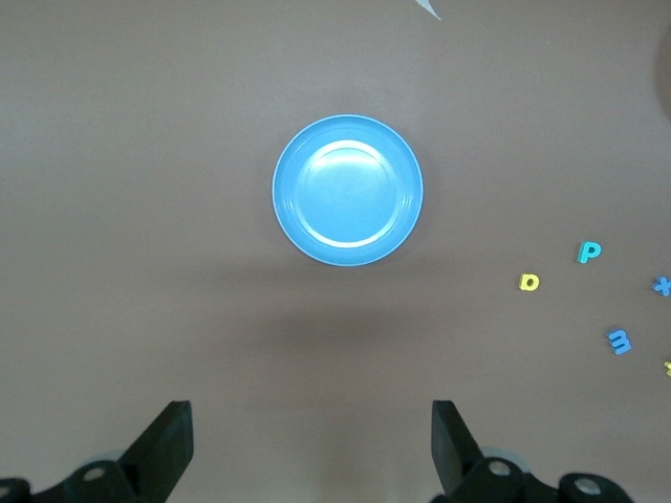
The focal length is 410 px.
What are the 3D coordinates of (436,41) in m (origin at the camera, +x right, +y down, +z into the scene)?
(0.126, -0.276, 0.519)

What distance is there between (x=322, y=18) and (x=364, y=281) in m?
0.349

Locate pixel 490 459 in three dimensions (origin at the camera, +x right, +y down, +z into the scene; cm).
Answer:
(4.0, 5.4, 10.7)

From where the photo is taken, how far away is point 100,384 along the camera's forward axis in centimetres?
60.4

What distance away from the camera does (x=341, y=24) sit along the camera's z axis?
51.4 centimetres

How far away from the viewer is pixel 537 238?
0.569 m

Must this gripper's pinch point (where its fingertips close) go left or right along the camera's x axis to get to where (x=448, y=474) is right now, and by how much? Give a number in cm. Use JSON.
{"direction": "right", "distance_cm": 4.6}

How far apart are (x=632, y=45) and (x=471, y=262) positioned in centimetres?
34.5

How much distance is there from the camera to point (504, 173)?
0.552 meters

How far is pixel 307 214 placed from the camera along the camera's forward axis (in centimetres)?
55.5

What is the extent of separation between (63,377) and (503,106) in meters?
0.738

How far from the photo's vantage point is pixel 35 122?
1.746ft

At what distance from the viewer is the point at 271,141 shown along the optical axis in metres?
0.541

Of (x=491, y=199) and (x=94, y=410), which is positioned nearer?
(x=491, y=199)

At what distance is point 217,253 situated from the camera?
0.568m

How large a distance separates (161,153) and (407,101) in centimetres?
33.4

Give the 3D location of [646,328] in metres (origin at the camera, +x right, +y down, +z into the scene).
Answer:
(0.456, 0.108, 0.597)

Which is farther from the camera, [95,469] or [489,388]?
[489,388]

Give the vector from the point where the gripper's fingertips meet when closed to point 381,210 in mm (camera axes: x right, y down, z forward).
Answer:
(68, -125, 391)

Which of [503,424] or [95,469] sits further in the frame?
[503,424]

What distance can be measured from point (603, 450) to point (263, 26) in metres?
0.797

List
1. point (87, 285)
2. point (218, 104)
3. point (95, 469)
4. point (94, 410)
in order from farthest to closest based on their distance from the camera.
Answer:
point (94, 410) → point (87, 285) → point (218, 104) → point (95, 469)

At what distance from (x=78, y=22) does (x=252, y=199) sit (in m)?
0.307

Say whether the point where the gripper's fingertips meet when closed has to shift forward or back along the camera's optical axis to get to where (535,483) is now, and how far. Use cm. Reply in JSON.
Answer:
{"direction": "back", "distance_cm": 6.0}

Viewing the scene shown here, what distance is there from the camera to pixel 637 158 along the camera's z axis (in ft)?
1.803

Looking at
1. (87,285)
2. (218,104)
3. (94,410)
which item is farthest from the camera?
(94,410)

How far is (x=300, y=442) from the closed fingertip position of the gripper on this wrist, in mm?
516
